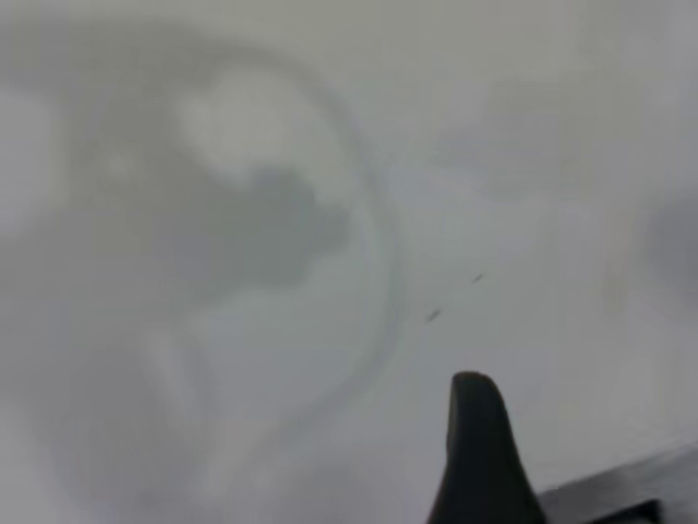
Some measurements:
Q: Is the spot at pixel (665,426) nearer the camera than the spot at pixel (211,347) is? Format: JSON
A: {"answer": false}
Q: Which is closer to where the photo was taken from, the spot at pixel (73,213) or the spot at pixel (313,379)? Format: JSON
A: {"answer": "spot at pixel (73,213)"}
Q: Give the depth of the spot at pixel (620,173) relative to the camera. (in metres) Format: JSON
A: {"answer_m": 0.374}
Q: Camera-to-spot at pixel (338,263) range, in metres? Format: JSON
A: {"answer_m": 0.344}
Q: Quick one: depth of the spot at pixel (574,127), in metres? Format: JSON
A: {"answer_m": 0.359}
